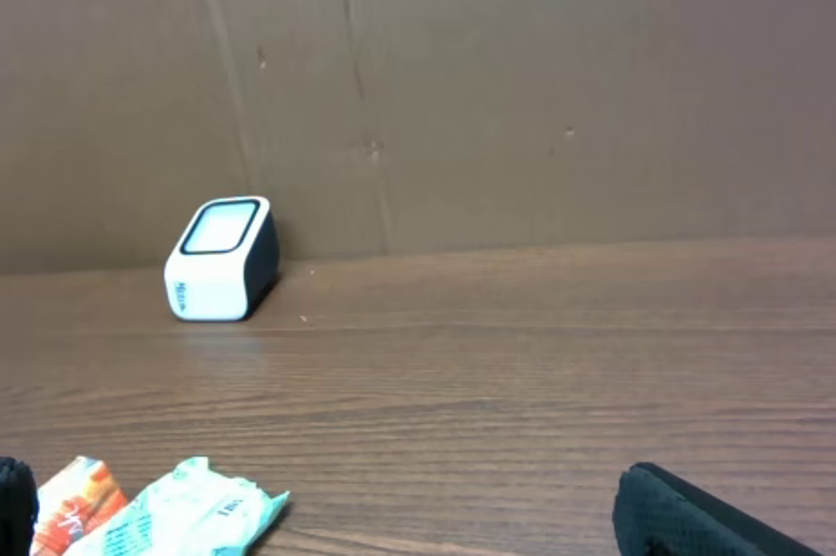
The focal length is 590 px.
What's the grasp width for the small white box-shaped scanner seen at column 221, row 271?
A. 40 cm
B. 21 cm
C. 11 cm
D. 74 cm

C

I want to know how far the small orange packet seen at column 80, row 495 is from the camera.
A. 63 cm
B. 31 cm

B

